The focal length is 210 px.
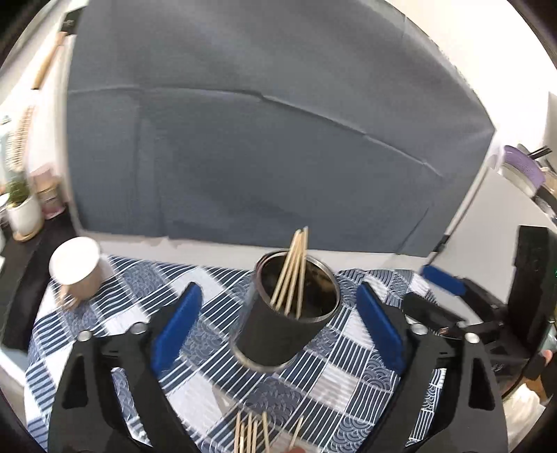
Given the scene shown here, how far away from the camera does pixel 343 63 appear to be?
27.3 centimetres

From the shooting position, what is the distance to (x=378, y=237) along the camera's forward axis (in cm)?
57.2

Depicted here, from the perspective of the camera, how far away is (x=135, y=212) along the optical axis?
1.194ft

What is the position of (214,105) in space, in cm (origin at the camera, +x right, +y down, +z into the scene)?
(-9.7, -18.9, 28.4)

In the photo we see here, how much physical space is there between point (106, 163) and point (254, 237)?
34.8 cm

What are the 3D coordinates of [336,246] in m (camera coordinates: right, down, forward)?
(0.155, 0.050, 0.553)

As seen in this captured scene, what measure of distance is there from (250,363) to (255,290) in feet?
0.501

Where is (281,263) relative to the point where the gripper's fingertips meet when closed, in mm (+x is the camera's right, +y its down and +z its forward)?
(5, 11, 138)

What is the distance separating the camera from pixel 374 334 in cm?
8.5

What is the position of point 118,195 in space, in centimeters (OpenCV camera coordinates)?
(-30.9, -6.2, 33.2)

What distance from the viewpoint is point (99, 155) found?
0.273 metres

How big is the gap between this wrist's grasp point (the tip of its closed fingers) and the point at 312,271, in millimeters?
151

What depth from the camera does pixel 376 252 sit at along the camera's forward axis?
619 mm

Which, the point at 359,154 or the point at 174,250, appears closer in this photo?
the point at 359,154

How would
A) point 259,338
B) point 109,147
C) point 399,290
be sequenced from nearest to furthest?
1. point 259,338
2. point 109,147
3. point 399,290

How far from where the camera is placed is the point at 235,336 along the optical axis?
28.3 cm

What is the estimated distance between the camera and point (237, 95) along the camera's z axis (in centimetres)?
28.2

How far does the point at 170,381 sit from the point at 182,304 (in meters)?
0.238

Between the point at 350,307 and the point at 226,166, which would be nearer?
the point at 226,166

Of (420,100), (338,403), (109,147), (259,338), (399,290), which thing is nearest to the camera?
(259,338)

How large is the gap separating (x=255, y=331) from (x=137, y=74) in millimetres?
405

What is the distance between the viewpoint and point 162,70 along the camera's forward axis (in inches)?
8.86

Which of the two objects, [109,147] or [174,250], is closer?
[109,147]

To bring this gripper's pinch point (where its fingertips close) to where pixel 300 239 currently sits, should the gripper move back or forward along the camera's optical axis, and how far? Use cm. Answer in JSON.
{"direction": "forward", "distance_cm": 13.5}

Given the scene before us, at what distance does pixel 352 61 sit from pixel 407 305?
37.4 centimetres

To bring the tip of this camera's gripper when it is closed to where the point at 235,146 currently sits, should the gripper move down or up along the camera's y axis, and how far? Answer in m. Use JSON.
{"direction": "up", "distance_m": 0.169}

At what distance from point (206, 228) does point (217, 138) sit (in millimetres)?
189
